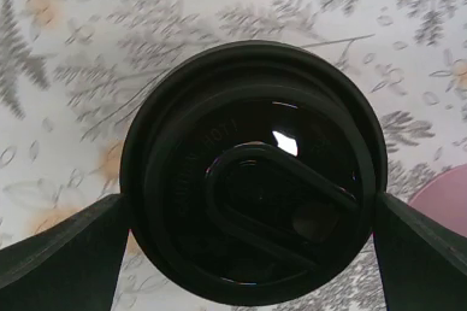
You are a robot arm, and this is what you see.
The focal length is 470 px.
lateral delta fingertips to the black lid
right: 0.2 cm
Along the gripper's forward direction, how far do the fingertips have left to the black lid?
0.5 cm
